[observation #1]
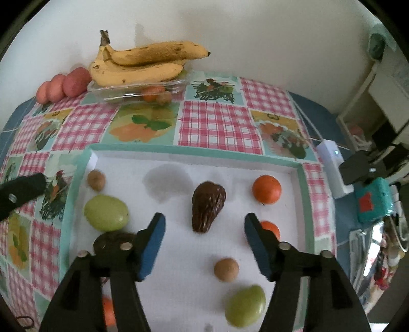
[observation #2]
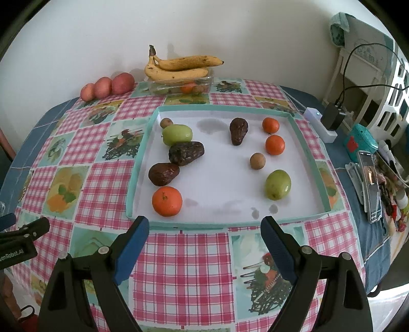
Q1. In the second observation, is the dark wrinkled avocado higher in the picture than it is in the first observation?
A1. yes

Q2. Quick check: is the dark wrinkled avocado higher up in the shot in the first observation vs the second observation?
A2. no

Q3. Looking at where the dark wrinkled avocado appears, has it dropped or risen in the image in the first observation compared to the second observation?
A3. dropped

